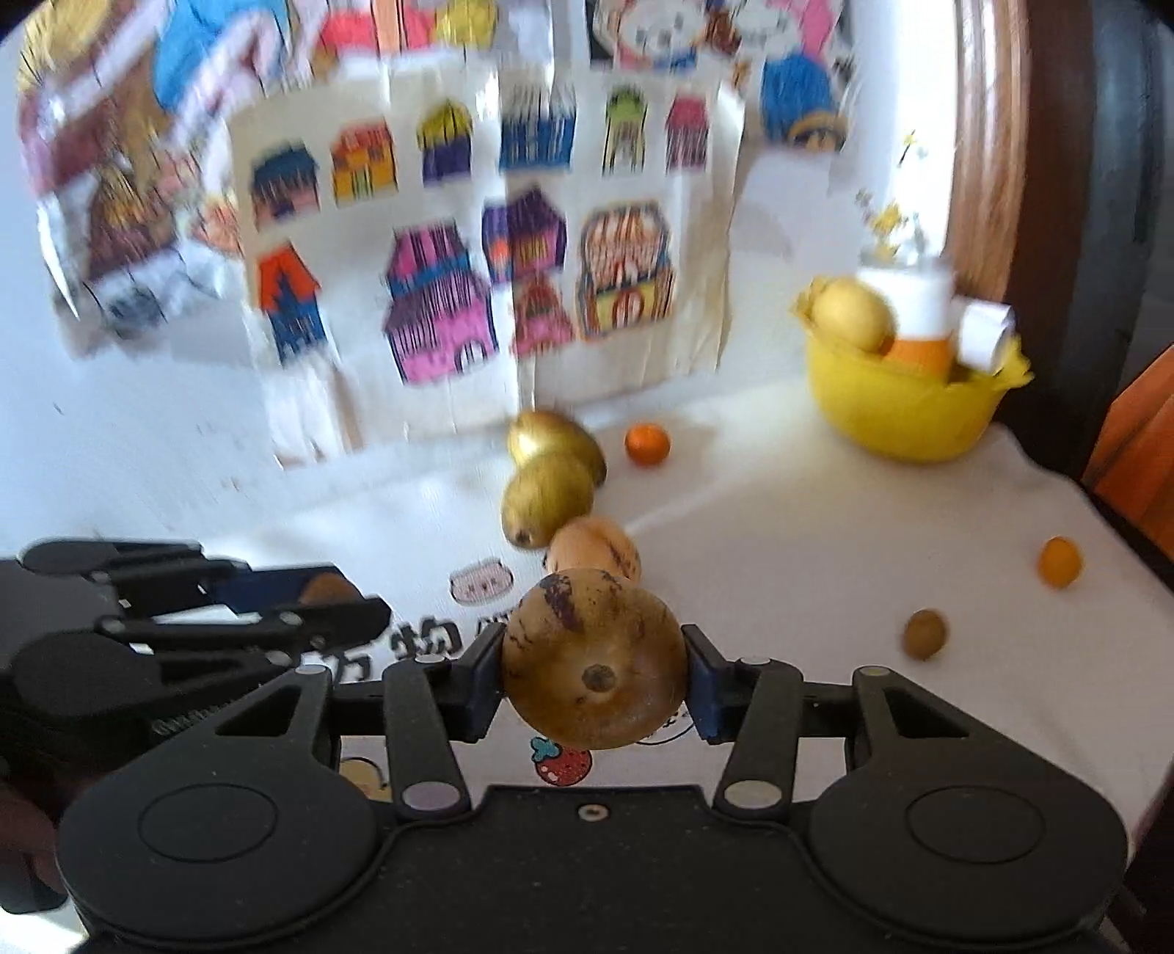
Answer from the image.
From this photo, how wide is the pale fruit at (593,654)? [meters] 0.041
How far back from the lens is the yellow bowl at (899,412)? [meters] 0.350
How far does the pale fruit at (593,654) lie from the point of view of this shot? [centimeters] 11.4
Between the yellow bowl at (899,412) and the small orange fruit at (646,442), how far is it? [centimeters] 19.0
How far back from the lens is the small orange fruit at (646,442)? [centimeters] 39.6
